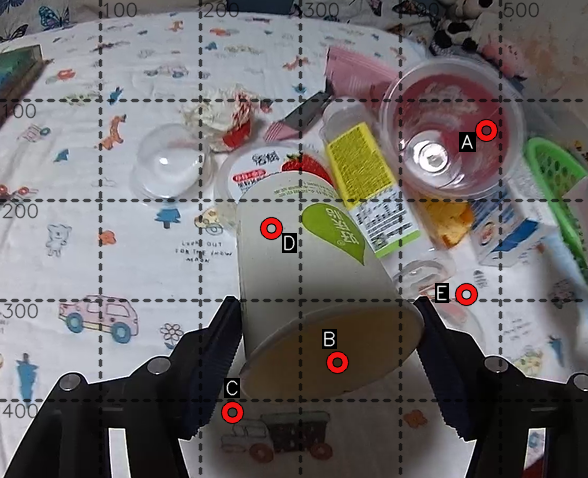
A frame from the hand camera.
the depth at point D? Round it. The depth is 11 centimetres.
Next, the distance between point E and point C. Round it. That's roughly 18 centimetres.
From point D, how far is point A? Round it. I'd say 17 centimetres.
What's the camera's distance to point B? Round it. Somewhere near 9 centimetres.
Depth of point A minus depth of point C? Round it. Point A is 4 centimetres farther back.
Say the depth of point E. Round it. 21 centimetres.
